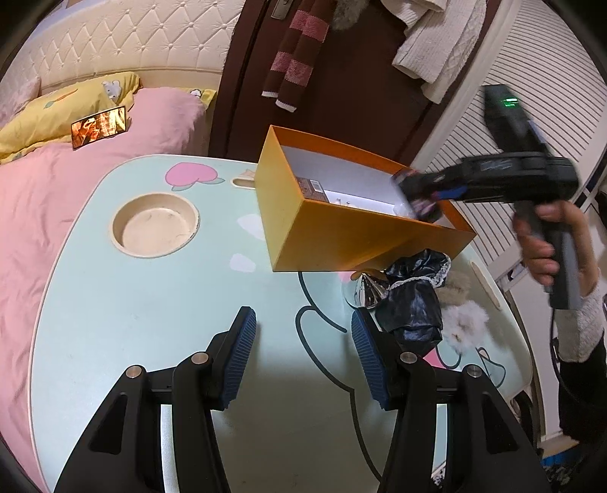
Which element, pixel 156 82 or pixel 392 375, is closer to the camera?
pixel 392 375

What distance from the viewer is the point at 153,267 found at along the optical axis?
0.450 feet

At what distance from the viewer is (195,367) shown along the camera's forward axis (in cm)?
6.8

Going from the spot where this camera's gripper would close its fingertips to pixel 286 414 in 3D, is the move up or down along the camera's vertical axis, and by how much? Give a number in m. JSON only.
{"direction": "down", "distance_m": 0.055}

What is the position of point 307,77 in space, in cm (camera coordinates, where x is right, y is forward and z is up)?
(1.7, 53.5, 51.0)

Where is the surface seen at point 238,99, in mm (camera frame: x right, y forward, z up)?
(-215, 646, 527)

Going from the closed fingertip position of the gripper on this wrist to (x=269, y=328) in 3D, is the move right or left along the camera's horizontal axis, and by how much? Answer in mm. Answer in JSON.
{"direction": "left", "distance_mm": 20}

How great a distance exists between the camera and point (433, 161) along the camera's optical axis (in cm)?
79.4

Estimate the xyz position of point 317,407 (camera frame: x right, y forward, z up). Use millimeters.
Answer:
(9, 114, -90)

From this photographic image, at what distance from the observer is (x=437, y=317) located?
14.5cm

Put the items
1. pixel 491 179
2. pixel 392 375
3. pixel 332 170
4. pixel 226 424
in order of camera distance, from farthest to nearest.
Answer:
pixel 332 170
pixel 491 179
pixel 226 424
pixel 392 375

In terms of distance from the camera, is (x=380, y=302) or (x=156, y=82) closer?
(x=380, y=302)

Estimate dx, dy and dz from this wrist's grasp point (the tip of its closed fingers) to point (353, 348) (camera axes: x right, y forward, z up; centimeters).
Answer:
(3.7, 2.0, -3.2)

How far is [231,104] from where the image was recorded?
2.123 ft

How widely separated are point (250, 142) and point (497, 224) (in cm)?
89.3

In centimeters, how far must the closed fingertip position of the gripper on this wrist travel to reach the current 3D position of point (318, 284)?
5.3

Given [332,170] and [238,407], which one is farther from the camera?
[332,170]

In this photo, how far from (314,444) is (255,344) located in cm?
7.1

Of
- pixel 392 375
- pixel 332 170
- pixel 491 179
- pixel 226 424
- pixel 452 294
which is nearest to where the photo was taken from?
pixel 392 375

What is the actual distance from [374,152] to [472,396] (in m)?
0.963

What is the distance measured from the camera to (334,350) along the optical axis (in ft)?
0.476

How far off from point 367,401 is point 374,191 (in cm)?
26.2

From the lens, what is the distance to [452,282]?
19.4cm

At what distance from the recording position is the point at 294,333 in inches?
5.70

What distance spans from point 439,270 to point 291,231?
0.405 feet

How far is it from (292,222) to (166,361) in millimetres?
111

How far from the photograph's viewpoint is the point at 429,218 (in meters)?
0.190
